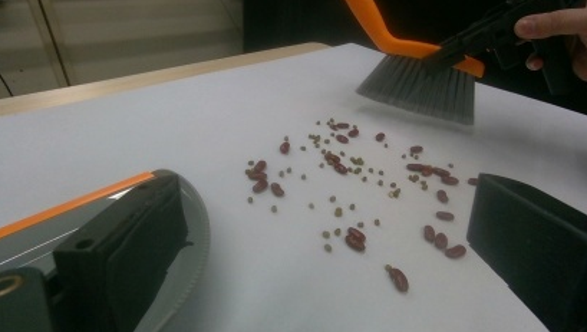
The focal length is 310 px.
Question: What's the depth of pixel (43, 240) in this frame?
Answer: ~19.4 centimetres

Question: distance from camera to pixel (580, 25)?
Answer: ~26.3 centimetres

Question: closer to camera: pixel (257, 150) or pixel (415, 210)?
Answer: Pixel (415, 210)

Question: What's the distance to pixel (528, 233) from the camera position?
Answer: ~6.9 centimetres

Question: Pixel (336, 174) is how far from the camera?
Answer: ~28.8 centimetres

Question: What's the distance from my viewpoint to pixel (475, 230)?
Answer: ~8.6 centimetres

